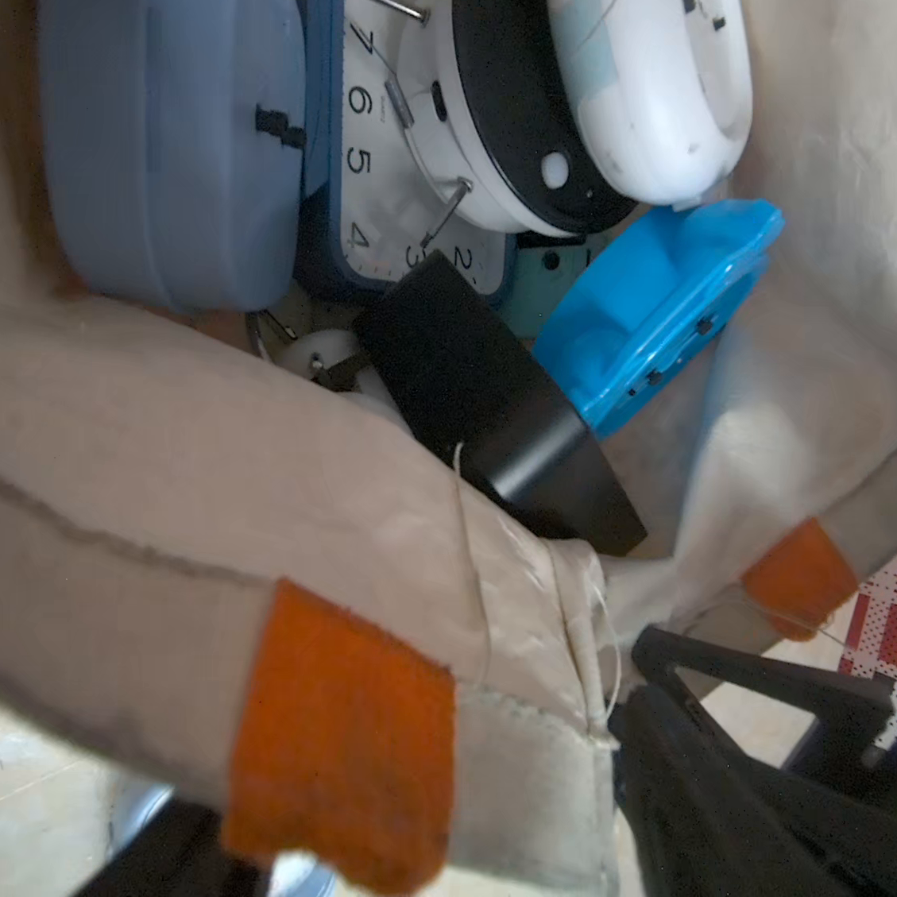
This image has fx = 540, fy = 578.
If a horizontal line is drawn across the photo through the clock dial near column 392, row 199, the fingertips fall below it.
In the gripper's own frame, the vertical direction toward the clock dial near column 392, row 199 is up.
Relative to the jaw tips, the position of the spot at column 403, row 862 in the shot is lower.
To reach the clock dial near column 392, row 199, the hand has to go left.
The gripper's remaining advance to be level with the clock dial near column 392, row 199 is 180 mm.
